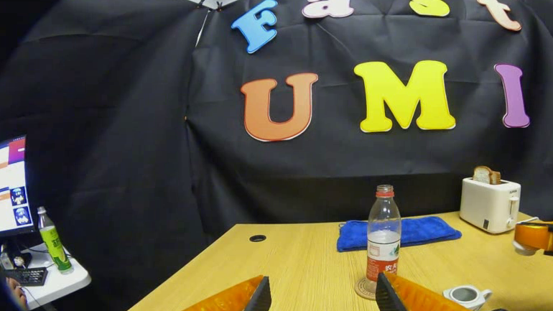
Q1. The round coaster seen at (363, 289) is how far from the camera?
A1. Approximately 12.3 inches.

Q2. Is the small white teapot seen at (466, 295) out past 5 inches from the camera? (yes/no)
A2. Yes.

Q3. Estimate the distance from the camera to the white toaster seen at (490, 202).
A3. Approximately 15.6 inches.

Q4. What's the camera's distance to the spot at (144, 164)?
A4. Approximately 29.4 inches.

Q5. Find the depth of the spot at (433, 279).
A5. Approximately 11.0 inches.

